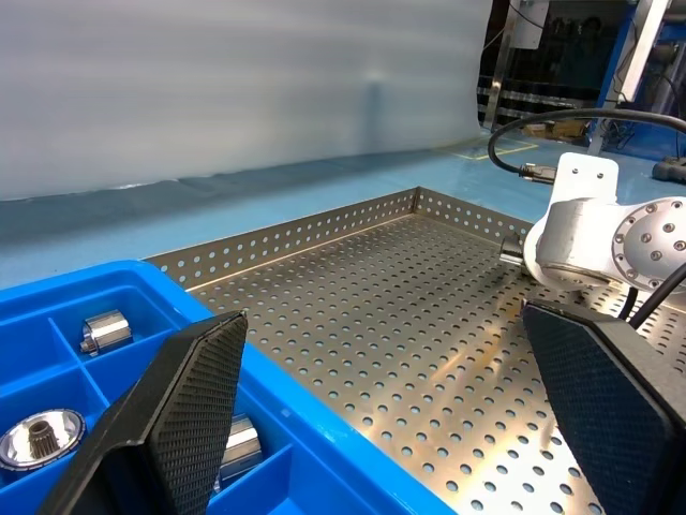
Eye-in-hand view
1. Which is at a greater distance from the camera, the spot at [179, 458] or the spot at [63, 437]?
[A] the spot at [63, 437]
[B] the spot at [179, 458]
[A]
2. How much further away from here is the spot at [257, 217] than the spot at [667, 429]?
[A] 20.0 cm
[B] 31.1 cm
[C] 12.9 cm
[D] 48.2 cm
[D]
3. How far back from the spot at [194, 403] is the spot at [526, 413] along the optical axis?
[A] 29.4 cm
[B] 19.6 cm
[B]
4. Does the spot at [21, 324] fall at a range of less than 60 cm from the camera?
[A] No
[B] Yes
[B]
